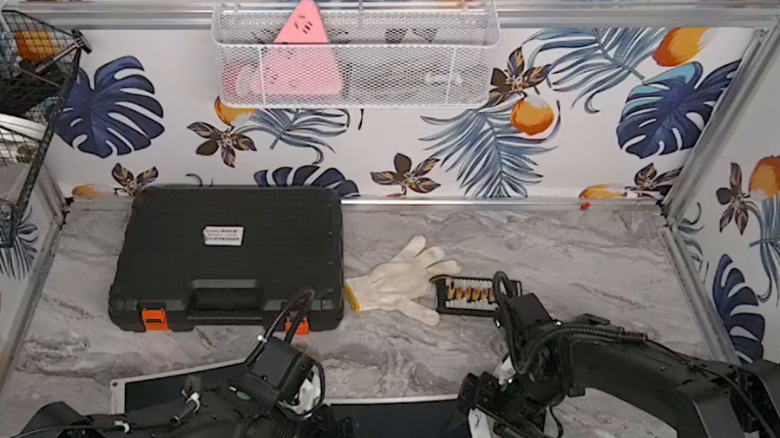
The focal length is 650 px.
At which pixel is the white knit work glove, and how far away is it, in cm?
(404, 282), 112.1 cm
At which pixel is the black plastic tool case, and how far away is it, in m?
(232, 257), 1.072 m
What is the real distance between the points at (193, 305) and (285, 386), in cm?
32.3
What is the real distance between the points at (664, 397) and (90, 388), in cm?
79.1
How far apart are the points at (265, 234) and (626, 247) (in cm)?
65.7
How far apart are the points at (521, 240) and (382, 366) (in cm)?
38.1
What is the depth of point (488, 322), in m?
1.071
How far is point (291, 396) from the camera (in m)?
0.758
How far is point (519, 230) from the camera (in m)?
1.206
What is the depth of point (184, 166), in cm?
122.8
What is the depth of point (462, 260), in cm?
115.6
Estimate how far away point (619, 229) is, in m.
1.207
